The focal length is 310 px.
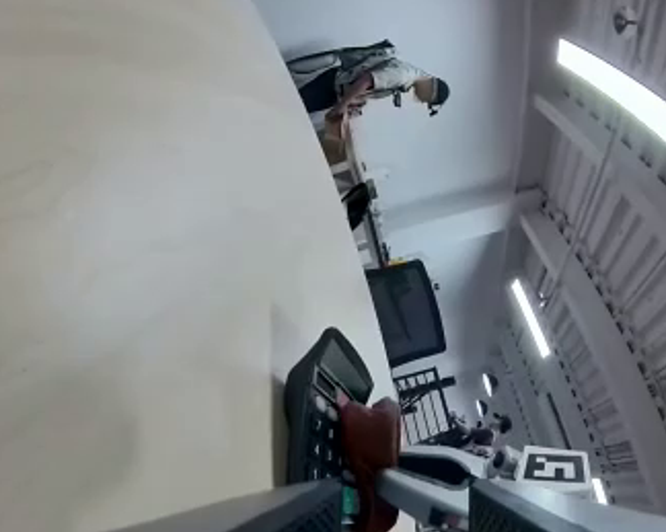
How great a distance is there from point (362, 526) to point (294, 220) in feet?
1.148

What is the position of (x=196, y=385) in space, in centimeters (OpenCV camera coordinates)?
(-7.1, 5.7, 14.9)

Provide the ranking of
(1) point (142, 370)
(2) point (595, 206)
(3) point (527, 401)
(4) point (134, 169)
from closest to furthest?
(1) point (142, 370) → (4) point (134, 169) → (2) point (595, 206) → (3) point (527, 401)

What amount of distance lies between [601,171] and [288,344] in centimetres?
296.9

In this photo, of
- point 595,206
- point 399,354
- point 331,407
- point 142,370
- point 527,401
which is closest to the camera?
point 142,370

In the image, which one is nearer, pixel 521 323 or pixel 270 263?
pixel 270 263

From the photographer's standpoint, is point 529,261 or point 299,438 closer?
point 299,438

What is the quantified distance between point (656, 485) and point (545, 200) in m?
3.587

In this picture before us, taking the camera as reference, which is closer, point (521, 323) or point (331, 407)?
point (331, 407)

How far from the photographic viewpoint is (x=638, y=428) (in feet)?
5.537

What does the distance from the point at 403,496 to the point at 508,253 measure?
485.7 centimetres

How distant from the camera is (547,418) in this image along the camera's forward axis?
343.5 cm

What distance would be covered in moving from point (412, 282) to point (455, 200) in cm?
290.4

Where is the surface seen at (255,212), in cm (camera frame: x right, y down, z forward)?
(-7.1, -5.0, 29.8)

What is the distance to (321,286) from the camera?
1.415ft

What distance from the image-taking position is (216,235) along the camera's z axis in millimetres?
220

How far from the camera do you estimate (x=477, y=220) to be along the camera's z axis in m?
3.876

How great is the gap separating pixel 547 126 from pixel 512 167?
26.22 inches

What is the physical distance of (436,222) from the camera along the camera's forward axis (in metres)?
3.919

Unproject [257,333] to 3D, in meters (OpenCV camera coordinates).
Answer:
(-0.056, 0.049, 0.229)

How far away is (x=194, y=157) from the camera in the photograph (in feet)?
0.719

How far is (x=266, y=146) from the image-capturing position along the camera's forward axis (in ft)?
1.230

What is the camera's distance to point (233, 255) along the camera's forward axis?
23.3cm
